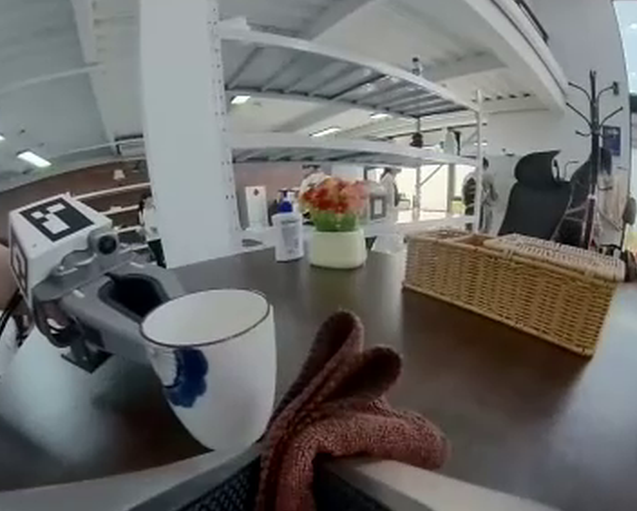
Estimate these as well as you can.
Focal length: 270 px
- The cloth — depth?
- approx. 8.4 cm
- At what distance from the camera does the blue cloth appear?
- The camera can't see the blue cloth from here.
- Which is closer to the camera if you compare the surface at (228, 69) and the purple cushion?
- I don't see a purple cushion.
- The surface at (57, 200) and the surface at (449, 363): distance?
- approx. 41.5 cm
